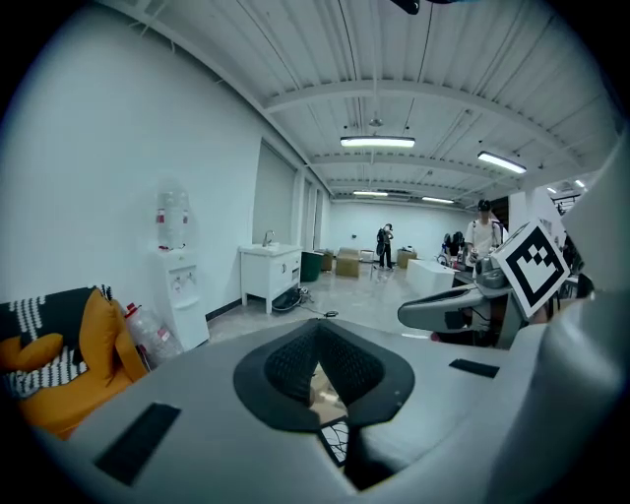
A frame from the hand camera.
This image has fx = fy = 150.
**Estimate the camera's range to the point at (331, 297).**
About 248.4 cm from the camera.

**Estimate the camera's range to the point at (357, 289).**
About 291.9 cm from the camera.

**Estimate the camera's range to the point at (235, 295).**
About 181.7 cm from the camera.

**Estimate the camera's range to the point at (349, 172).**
About 409.2 cm from the camera.

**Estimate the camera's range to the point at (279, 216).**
About 296.8 cm from the camera.

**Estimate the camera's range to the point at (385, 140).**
About 188.5 cm from the camera.

